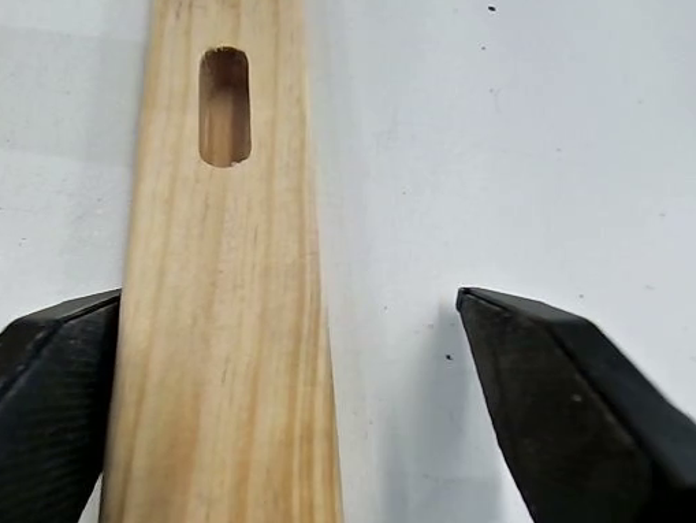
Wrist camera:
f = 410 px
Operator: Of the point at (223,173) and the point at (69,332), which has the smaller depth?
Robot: the point at (69,332)
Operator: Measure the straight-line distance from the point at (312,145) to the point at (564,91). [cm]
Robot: 8.8 centimeters
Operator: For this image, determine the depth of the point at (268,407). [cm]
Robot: 7.3 centimeters
